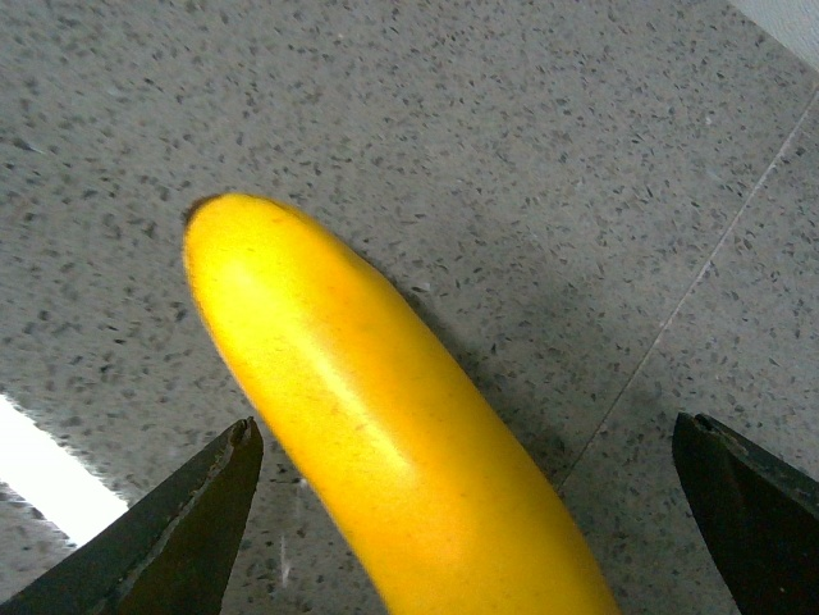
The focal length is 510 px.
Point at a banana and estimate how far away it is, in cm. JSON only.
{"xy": [456, 525], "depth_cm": 8.0}
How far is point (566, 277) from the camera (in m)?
0.139
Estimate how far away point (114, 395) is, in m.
0.115
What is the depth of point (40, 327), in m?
0.116
